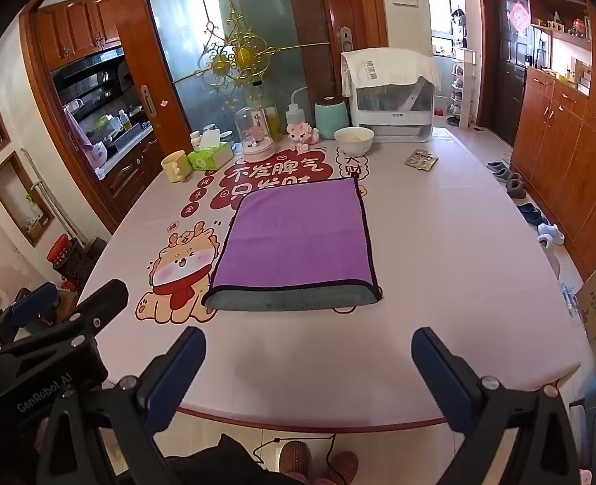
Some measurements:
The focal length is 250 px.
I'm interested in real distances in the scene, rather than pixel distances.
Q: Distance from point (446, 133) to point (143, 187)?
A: Roughly 195.5 centimetres.
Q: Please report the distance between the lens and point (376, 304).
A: Roughly 36.6 centimetres.
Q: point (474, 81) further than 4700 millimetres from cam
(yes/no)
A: No.
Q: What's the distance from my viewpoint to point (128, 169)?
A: Roughly 147.3 centimetres.
